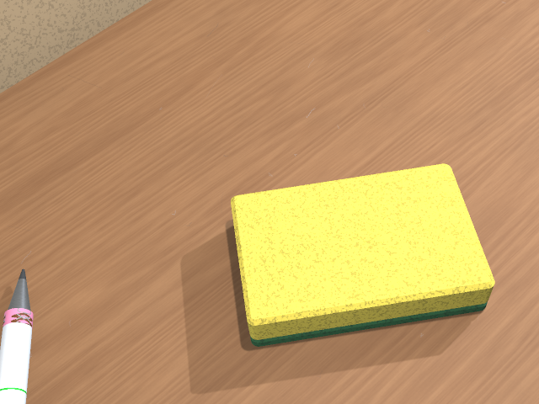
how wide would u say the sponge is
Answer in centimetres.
7.3 centimeters
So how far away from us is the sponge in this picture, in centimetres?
31.9 centimeters
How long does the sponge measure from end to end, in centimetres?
10.8 centimeters
